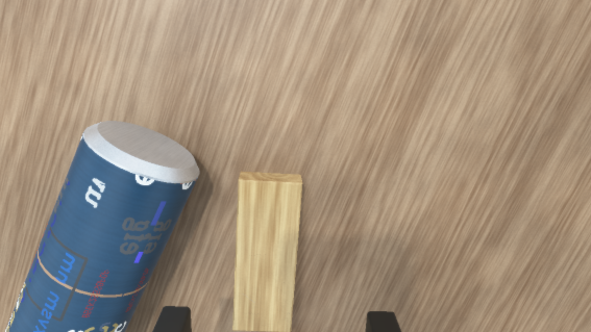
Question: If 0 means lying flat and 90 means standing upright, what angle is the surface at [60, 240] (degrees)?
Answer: 29

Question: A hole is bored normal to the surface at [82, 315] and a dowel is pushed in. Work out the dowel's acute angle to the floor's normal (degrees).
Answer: 18

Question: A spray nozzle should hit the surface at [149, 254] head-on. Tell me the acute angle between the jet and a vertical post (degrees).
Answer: 58

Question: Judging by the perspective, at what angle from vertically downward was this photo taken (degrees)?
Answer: 16

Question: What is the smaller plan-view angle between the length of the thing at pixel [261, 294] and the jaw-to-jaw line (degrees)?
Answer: 88

